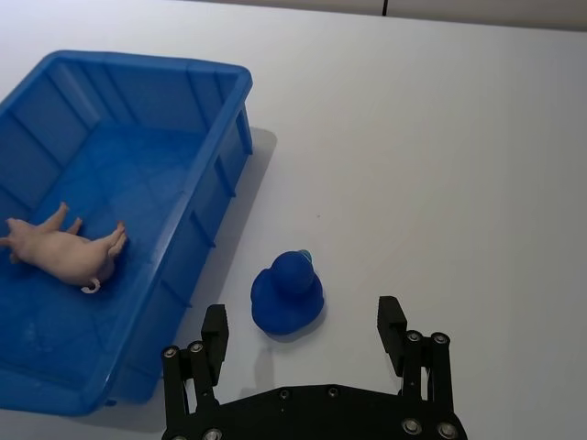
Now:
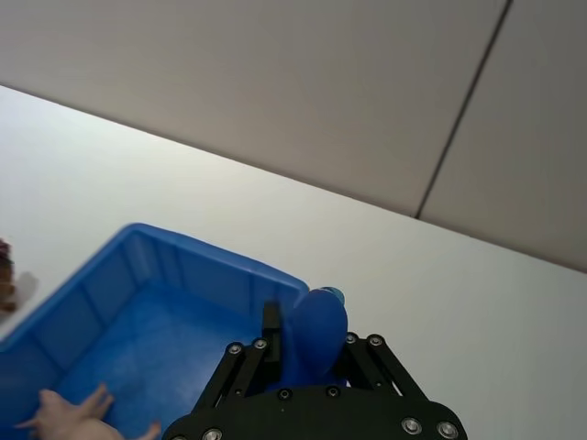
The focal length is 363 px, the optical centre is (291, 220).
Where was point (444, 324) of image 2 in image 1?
[414, 108]
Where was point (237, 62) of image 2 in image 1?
out of view
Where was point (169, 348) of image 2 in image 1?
[130, 175]
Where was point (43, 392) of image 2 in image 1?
[9, 220]
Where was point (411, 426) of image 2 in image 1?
on the gripper
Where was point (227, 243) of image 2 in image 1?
hidden
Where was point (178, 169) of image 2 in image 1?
[113, 19]
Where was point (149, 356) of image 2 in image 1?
[111, 184]
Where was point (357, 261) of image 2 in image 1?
[317, 68]
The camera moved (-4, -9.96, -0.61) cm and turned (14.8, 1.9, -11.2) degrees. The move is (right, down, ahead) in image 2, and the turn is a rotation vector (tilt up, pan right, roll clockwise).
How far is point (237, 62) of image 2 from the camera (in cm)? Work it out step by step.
Same point in image 1: out of view, so can't triangulate
Depth: about 45.2 cm
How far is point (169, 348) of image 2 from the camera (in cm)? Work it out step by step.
Same point in image 1: (130, 175)
Lens distortion: small
Corrected for the turn = (130, 175) rotated by (-14.8, -1.9, 11.2) degrees = (120, 237)
Disparity in y = 237 - 348 = -111 px
Pixels from centre = 237 - 220 = 17 px
Depth = (focal length * move down - pixels from centre * move ahead) / disparity = (363 * (-9.96) - 17 * (-0.61)) / (-111) = (-3615.48 - (-10.37)) / (-111) = -3605.11 / (-111) = 32.5 cm
